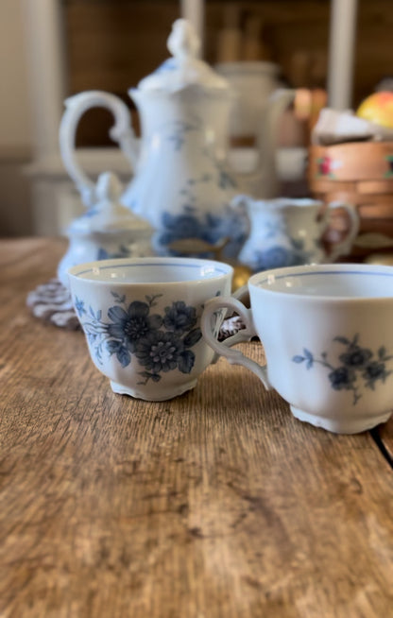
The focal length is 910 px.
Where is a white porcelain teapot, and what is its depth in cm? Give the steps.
Pixel: (179, 149)
Opposite edges: (145, 79), (233, 255)
Size in pixels = √((233 − 145)² + (255 − 79)²) = 197 px
Real size ≈ 16.3 cm
Depth = focal length × real size / size in pixels = 910 × 16.3 / 197 = 75.3 cm
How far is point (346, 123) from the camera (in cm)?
76.1
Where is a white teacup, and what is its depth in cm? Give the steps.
Pixel: (148, 319)
Opposite edges: (109, 261), (192, 387)
Size in pixels = √((192 − 109)² + (387 − 261)²) = 151 px
Real size ≈ 8.2 cm
Depth = focal length × real size / size in pixels = 910 × 8.2 / 151 = 49.4 cm
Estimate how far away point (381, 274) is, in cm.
50.6
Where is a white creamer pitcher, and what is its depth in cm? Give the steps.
Pixel: (292, 231)
Opposite edges: (249, 234), (358, 228)
Size in pixels = √((358 − 249)² + (234 − 228)²) = 109 px
Real size ≈ 8.5 cm
Depth = focal length × real size / size in pixels = 910 × 8.5 / 109 = 71.0 cm
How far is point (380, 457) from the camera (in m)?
0.443
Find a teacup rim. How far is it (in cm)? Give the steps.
Pixel: (146, 260)
Opposite edges: (67, 271), (231, 267)
Size in pixels = √((231 − 67)² + (271 − 267)²) = 164 px
Real size ≈ 9.7 cm
Depth = focal length × real size / size in pixels = 910 × 9.7 / 164 = 53.8 cm
